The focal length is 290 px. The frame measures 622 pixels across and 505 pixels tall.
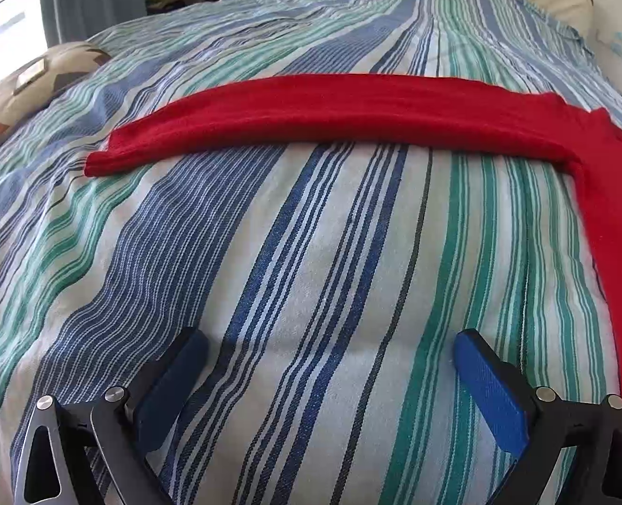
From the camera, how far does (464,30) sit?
1.844 ft

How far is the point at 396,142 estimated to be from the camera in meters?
0.143

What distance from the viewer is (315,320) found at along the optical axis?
0.308 feet

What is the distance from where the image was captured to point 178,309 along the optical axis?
0.096 meters

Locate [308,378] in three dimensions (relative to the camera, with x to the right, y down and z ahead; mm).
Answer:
(-1, 38, 83)

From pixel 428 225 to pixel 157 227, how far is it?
0.116 metres

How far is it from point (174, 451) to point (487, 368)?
0.097 metres

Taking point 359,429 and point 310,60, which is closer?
point 359,429

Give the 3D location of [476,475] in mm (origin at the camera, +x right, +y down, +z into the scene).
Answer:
(50, 70, 60)

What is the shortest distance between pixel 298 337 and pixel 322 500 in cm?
5.2

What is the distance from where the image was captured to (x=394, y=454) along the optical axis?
0.068 metres

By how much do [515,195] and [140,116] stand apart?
0.875 feet

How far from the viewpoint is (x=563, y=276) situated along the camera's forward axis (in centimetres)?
10.2

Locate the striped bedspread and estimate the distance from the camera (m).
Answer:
(285, 265), 0.105 m

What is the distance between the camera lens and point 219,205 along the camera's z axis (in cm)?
12.2

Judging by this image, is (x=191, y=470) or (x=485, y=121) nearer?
(x=191, y=470)

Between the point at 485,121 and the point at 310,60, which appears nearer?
the point at 485,121

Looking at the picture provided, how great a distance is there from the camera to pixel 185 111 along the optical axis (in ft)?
0.555
